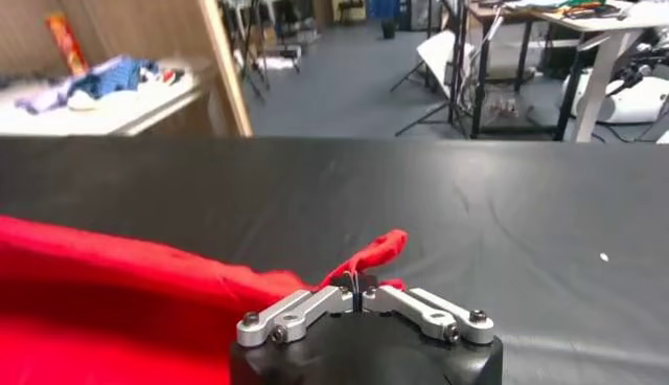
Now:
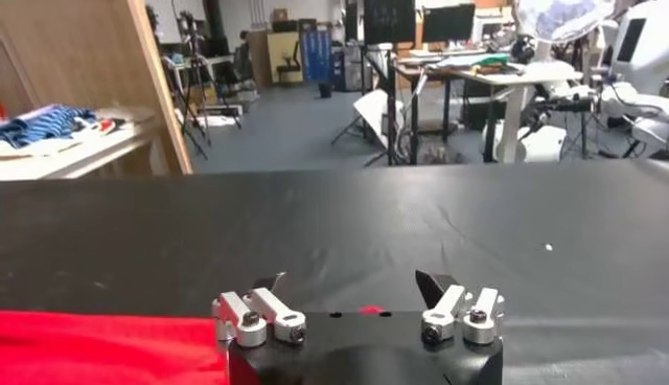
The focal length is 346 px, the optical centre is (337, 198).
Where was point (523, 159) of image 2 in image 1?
[608, 119]
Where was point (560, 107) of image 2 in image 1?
[667, 60]
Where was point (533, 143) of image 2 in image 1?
[626, 99]
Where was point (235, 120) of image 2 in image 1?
[293, 63]
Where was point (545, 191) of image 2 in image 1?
[616, 184]
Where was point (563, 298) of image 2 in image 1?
[608, 322]
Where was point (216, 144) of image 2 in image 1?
[274, 88]
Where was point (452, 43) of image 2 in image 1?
out of view
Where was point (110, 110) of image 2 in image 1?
[172, 60]
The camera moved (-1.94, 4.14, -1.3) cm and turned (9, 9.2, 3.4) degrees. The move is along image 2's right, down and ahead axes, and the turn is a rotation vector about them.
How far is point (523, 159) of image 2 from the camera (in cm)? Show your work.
In image 1: (608, 119)
Lens distortion: small
Without the rotation = (608, 119) rotated by (-9, -9.2, -3.4) degrees = (520, 167)
Shift in y = 167 - 159 = 8 px, too small to triangulate
Depth ~ 246.7 cm
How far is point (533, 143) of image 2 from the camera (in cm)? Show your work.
In image 1: (626, 99)
Lens distortion: small
Without the rotation = (626, 99) rotated by (-9, -9.2, -3.4) degrees = (531, 150)
Shift in y = 150 - 143 = 7 px, too small to triangulate
Depth ~ 244.7 cm
